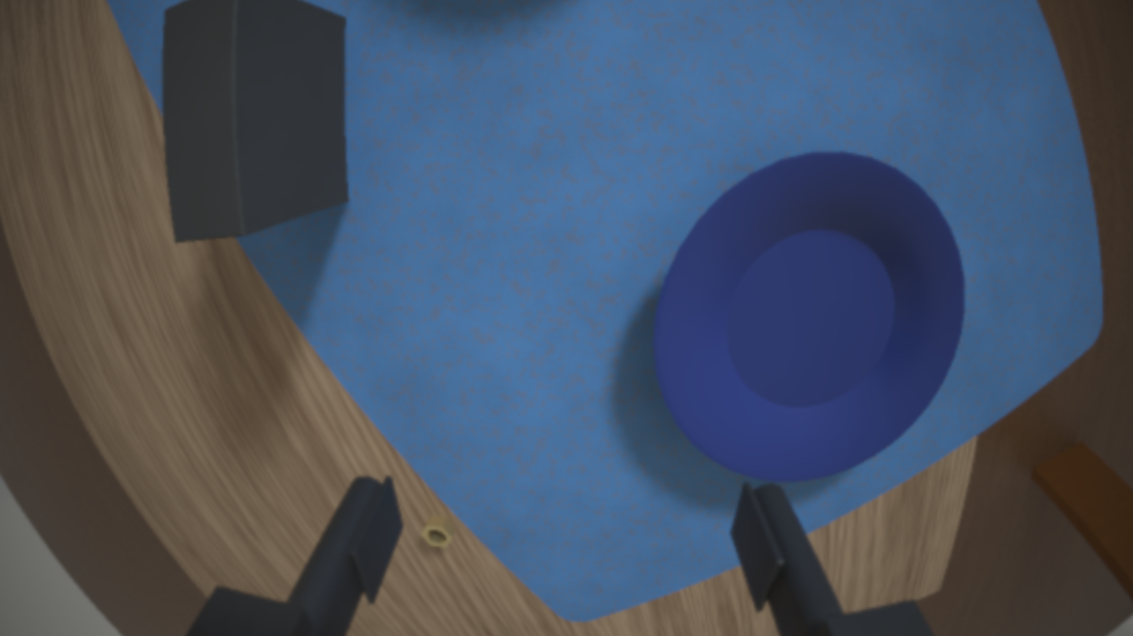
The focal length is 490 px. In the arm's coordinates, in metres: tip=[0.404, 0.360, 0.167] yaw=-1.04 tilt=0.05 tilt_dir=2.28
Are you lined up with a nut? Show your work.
Nut: pixel (435, 535)
Spot straight below the gripper: (582, 340)
Gap right in the picture ≈ -0.079 m
Gap up in the picture ≈ -0.119 m
Picture right, in the arm's axes = (cos(yaw), sin(yaw)) = (cos(-1.04), sin(-1.04)) = (0.506, -0.862)
Picture up, in the arm's axes = (-sin(yaw), cos(yaw)) = (0.862, 0.506)
Move = gap right × picture right + gap up × picture up = -0.079 × (0.506, -0.862) + (-0.119) × (0.862, 0.506) = (-0.143, 0.008) m
Target = tip + move = (0.404, 0.360) + (-0.143, 0.008) = (0.261, 0.368) m
Distance to move = √((-0.143)² + 0.008²) = 0.143 m
Lined up (within 0.02 m)? 0.143 ≥ 0.02, so no
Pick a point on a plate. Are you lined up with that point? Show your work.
Plate: pixel (810, 316)
Spot straight below the gripper: (582, 340)
Gap right in the picture ≈ 0.097 m
Gap up in the picture ≈ 0.017 m
Picture right, in the arm's axes = (cos(yaw), sin(yaw)) = (cos(-1.04), sin(-1.04)) = (0.506, -0.862)
Picture up, in the arm's axes = (-sin(yaw), cos(yaw)) = (0.862, 0.506)
Move = gap right × picture right + gap up × picture up = 0.097 × (0.506, -0.862) + 0.017 × (0.862, 0.506) = (0.064, -0.075) m
Target = tip + move = (0.404, 0.360) + (0.064, -0.075) = (0.468, 0.285) m
Distance to move = √(0.064² + (-0.075)²) = 0.099 m
Lined up (within 0.02 m)? 0.099 ≥ 0.02, so no
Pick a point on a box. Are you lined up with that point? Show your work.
Box: pixel (251, 111)
Spot straight below the gripper: (582, 340)
Gap right in the picture ≈ -0.097 m
Gap up in the picture ≈ 0.099 m
Picture right, in the arm's axes = (cos(yaw), sin(yaw)) = (cos(-1.04), sin(-1.04)) = (0.506, -0.862)
Picture up, in the arm's axes = (-sin(yaw), cos(yaw)) = (0.862, 0.506)
Move = gap right × picture right + gap up × picture up = -0.097 × (0.506, -0.862) + 0.099 × (0.862, 0.506) = (0.036, 0.134) m
Target = tip + move = (0.404, 0.360) + (0.036, 0.134) = (0.440, 0.494) m
Distance to move = √(0.036² + 0.134²) = 0.139 m
Lined up (within 0.02 m)? 0.139 ≥ 0.02, so no
